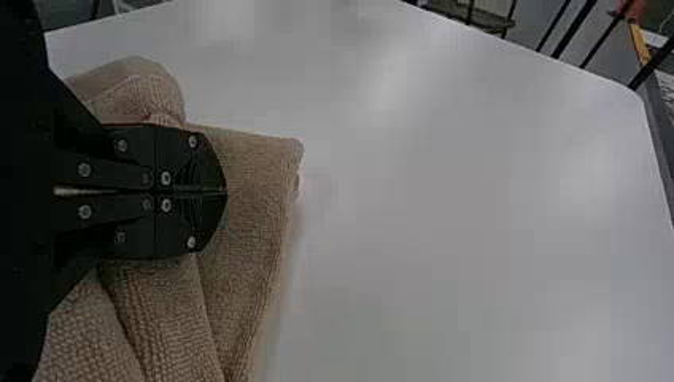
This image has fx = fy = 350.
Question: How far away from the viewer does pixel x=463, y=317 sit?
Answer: Approximately 8.2 inches

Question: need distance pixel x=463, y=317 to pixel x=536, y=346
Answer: Approximately 1.8 inches

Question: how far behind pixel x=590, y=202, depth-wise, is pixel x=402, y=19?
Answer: Approximately 8.9 inches

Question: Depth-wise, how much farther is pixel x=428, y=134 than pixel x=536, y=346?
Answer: Approximately 5.1 inches

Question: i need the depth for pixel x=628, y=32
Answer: Approximately 151.2 inches

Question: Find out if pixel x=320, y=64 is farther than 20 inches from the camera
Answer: No

